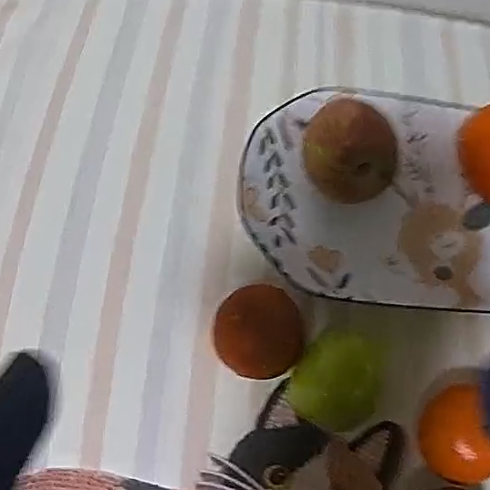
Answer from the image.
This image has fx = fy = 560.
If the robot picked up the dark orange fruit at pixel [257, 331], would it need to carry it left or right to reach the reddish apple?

right

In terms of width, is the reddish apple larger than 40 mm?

yep

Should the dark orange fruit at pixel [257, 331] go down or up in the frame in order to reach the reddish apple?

up

